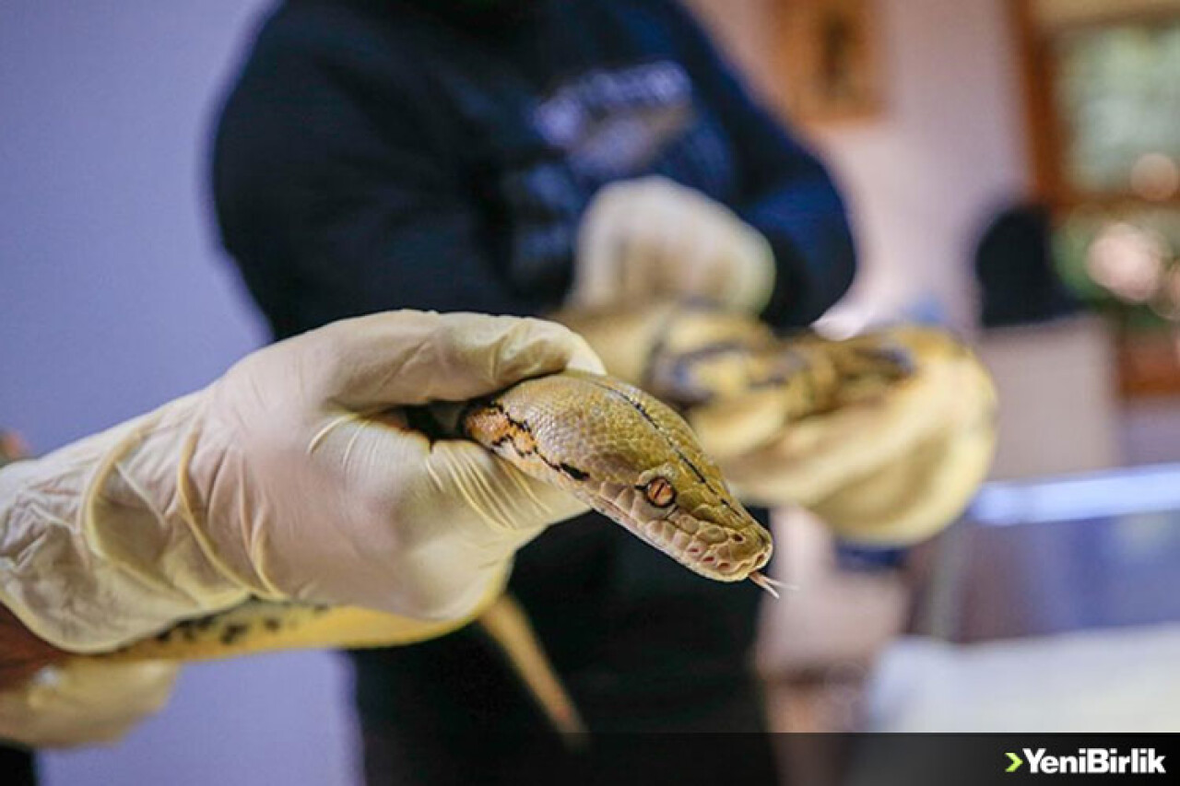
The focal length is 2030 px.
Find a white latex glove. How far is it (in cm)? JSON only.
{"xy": [666, 251], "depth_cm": 98.2}
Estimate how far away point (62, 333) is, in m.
0.79
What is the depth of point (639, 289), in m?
0.96
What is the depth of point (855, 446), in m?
1.00
